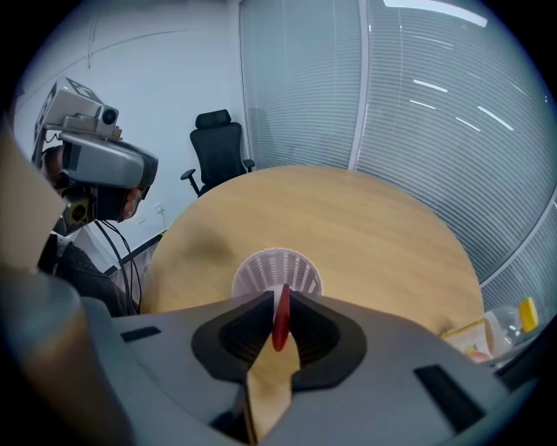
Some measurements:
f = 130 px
Work out how far the spot at (342, 110) is from the camera's viewpoint. Give it in centimeters. Roughly is fine. 53 centimeters
I need to know: is the spot at (164, 222) over 54 centimeters from the camera? Yes
what is distance of the spot at (244, 134) to the camera
Give it in centimeters. Roughly is fine. 116 centimeters
How far away does the spot at (173, 293) sit from the point where this was shot? Give it in centimeters. Roughly is fine. 19 centimeters
What's the z-distance of the spot at (258, 227) from the camera? Give it in centimeters. Roughly is fine. 32 centimeters
